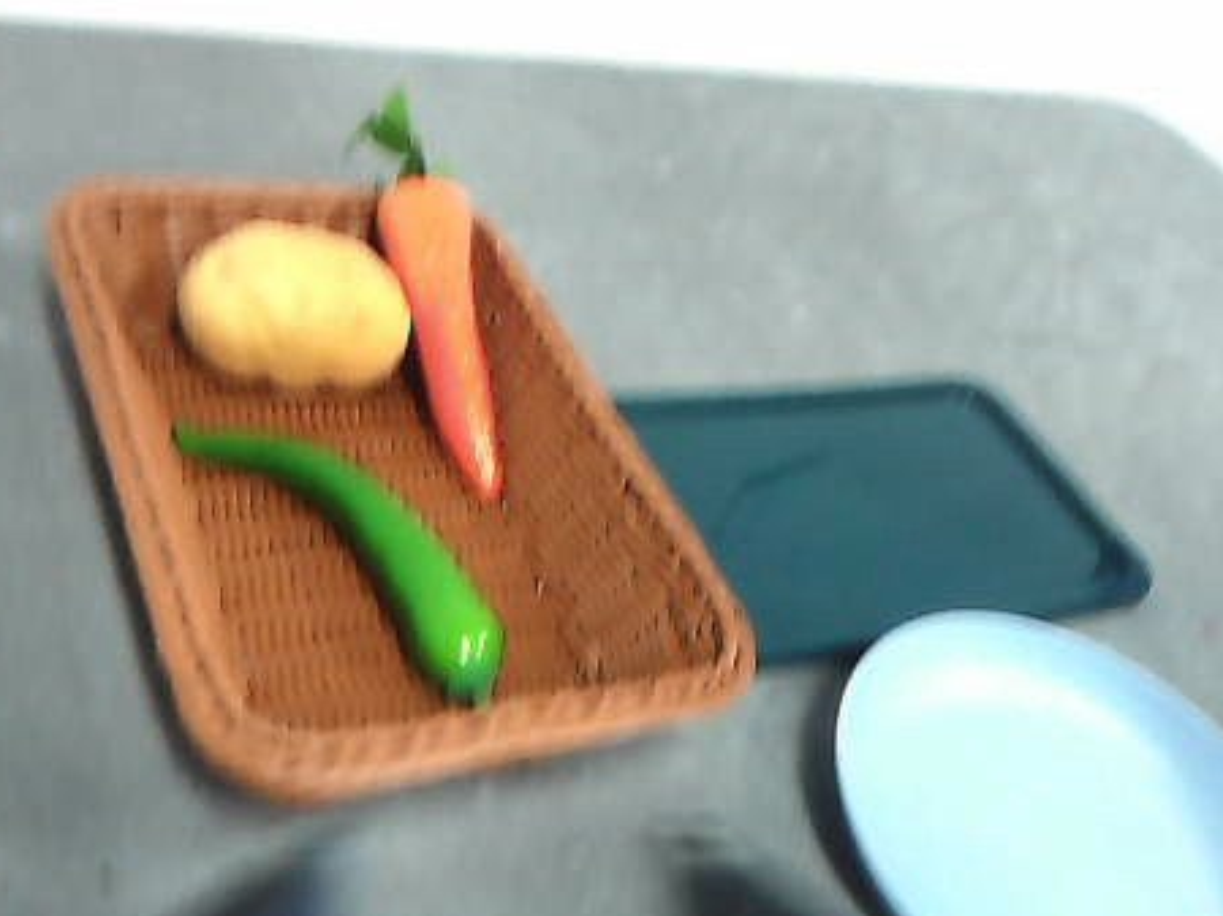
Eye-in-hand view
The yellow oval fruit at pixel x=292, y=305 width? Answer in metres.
0.065 m.

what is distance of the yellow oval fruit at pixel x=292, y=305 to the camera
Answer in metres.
0.478 m.

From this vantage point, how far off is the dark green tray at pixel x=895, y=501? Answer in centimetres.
60.1 cm.

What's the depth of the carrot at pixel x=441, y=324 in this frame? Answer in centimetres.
50.9 cm.

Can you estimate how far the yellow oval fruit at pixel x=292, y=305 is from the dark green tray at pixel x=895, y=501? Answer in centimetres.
30.6 cm.

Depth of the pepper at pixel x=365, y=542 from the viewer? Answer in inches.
17.6 in.

